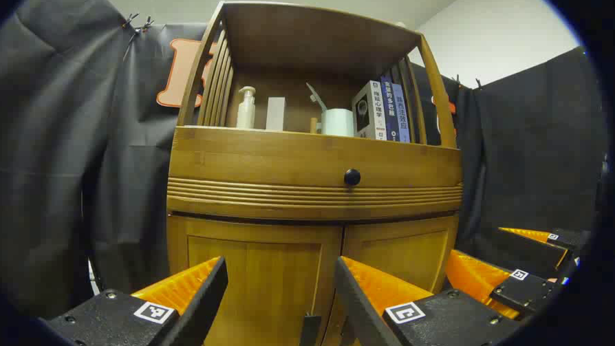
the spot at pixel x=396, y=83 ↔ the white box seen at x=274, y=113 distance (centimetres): 38.7
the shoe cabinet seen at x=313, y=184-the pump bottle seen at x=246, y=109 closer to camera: shoe cabinet
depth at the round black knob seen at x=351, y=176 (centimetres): 31.0
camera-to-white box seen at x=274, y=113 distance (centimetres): 57.9
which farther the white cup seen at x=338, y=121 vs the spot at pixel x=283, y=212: white cup seen at x=338, y=121
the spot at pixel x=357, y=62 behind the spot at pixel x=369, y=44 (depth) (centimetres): 9.8
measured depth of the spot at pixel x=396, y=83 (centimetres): 58.5
